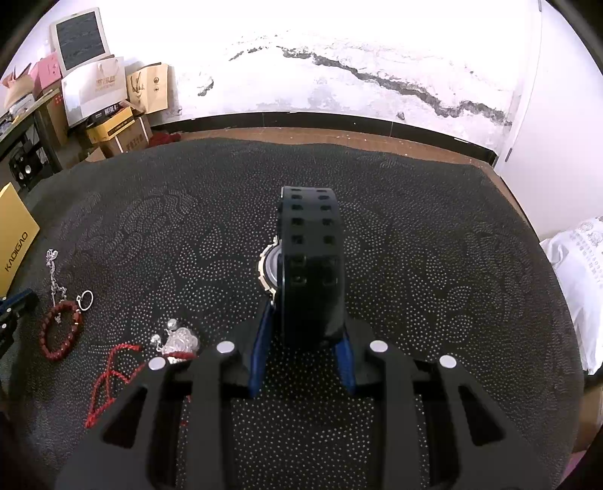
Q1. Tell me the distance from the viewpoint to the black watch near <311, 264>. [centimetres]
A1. roughly 8.9 cm

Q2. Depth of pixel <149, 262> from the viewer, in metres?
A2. roughly 0.149 m

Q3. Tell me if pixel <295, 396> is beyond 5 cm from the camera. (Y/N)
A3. Y

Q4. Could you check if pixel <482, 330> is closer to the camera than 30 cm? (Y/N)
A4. Y

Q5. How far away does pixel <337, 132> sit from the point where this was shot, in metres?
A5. roughly 1.253 m

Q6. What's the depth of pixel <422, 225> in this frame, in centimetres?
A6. roughly 17.1 cm

